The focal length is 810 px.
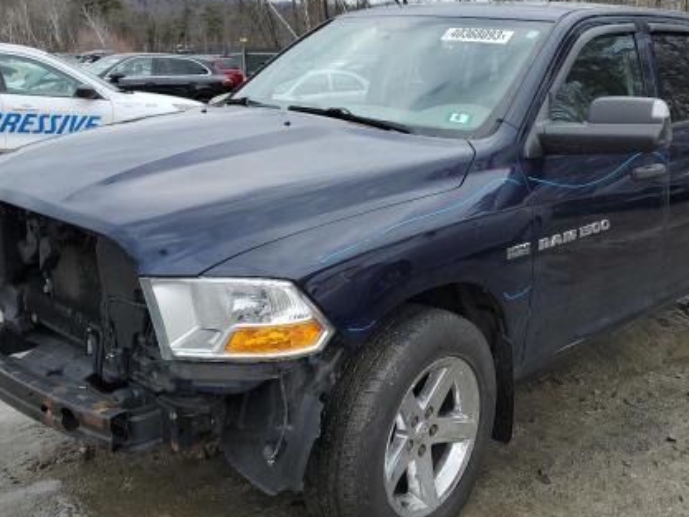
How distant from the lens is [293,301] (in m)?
2.35

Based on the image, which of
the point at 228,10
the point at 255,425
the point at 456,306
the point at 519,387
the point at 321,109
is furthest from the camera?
the point at 228,10

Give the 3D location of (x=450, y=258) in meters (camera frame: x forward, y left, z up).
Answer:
(2.73, -0.36, 0.00)

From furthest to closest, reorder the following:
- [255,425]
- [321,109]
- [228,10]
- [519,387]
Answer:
1. [228,10]
2. [519,387]
3. [321,109]
4. [255,425]

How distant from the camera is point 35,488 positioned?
3418 mm

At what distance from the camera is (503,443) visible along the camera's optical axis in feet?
11.4

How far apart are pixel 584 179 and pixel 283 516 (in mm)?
1797

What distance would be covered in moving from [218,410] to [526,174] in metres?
1.43

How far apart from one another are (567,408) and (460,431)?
1.29 m

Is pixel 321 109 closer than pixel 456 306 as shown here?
No

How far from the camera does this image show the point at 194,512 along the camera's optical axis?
3196 millimetres

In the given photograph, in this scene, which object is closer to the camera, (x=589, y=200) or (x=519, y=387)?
(x=589, y=200)

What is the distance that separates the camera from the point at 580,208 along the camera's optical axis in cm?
325

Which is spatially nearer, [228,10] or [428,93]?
[428,93]

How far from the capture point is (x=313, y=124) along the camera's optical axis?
3333 mm

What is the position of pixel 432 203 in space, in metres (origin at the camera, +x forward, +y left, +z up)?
(2.74, -0.30, 0.19)

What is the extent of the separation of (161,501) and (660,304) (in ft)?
8.31

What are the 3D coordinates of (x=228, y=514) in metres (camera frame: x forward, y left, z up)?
(3.18, 0.44, -0.98)

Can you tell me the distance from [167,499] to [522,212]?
5.89ft

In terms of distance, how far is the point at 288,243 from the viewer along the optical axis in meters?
2.41

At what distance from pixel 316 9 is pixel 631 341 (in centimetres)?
3052

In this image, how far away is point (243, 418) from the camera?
2.50m

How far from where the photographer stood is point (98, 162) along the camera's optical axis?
2.94m
